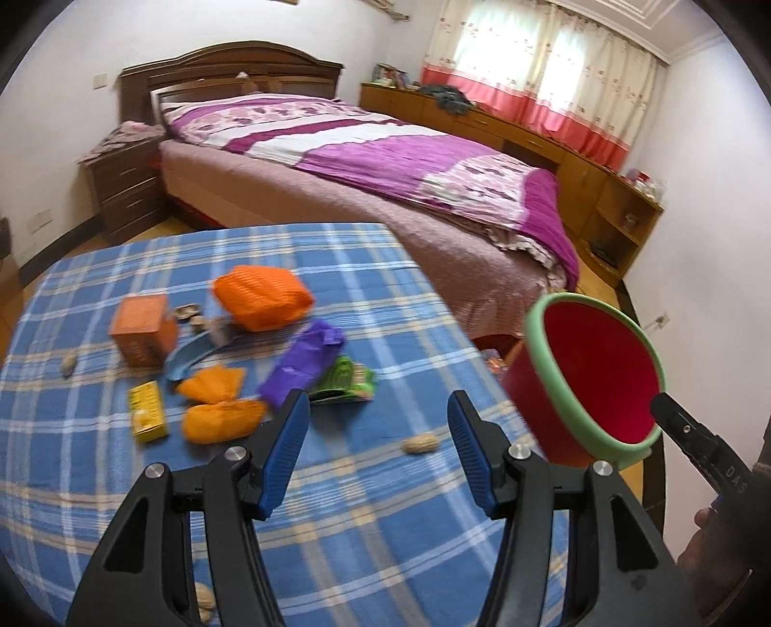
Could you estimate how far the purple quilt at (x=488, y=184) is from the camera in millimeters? About 977 mm.
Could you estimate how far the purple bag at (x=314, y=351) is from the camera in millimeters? About 213 mm.
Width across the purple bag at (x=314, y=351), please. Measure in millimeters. About 31 mm.
